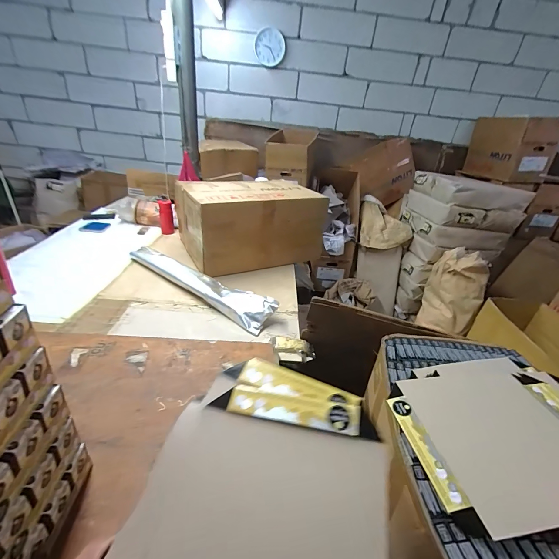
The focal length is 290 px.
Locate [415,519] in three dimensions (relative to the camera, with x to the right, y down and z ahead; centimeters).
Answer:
(19.4, 34.1, 41.1)

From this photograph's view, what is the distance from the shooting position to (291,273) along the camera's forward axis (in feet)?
4.383

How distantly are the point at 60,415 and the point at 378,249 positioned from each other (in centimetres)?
227.5

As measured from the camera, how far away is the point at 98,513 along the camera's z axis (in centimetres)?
49.0

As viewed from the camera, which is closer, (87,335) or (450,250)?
(87,335)

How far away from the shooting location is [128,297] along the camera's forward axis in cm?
110.2

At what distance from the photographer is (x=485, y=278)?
183.2 centimetres

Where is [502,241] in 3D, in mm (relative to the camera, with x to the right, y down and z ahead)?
(1641, -277, 2129)

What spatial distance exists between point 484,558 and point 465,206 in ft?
6.779

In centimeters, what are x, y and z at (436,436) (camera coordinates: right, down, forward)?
(29.1, 29.1, 53.4)

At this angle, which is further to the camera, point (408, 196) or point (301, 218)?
point (408, 196)

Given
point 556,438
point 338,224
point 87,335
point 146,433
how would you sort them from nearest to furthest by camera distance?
point 556,438
point 146,433
point 87,335
point 338,224

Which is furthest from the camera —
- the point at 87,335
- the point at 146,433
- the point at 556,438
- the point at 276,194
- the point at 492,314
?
the point at 492,314

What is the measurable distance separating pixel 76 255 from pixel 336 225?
70.03 inches

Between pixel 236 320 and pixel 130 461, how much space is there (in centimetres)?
50.7

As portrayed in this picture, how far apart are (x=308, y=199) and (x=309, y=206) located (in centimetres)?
3.0

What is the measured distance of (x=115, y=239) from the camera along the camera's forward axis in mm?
1625

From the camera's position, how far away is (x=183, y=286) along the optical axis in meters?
1.177

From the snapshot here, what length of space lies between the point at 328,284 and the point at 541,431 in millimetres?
1952

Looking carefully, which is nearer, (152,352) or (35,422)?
(35,422)

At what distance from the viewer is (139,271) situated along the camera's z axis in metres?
1.280

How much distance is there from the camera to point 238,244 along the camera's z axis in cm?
126.4

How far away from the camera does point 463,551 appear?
359mm
